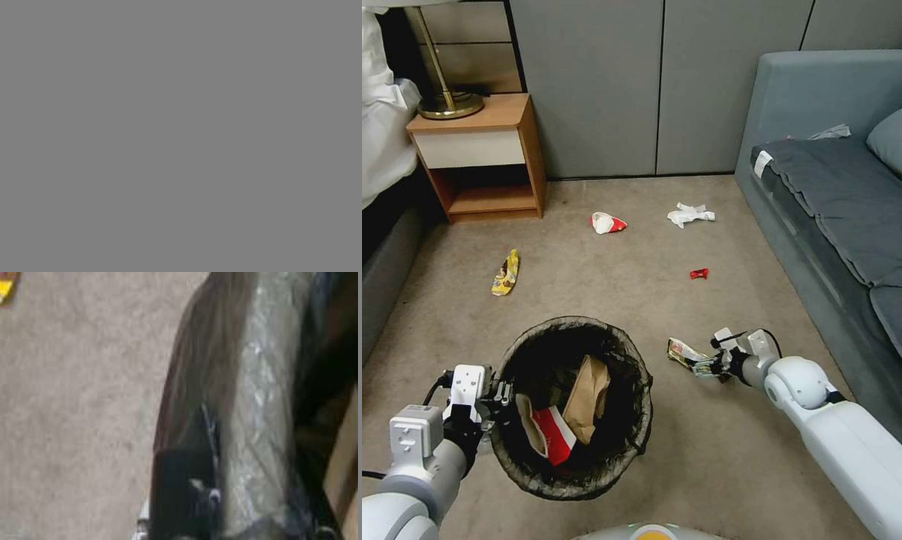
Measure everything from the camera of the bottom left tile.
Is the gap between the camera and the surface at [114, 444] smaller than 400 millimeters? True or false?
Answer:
false
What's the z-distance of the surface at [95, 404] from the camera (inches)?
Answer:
24 inches
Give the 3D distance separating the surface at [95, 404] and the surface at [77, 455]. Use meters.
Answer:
0.06 meters
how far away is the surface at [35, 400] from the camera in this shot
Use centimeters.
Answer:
61 centimeters
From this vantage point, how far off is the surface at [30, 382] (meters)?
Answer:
0.62 meters
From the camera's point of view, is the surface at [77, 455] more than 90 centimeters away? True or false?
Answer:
false
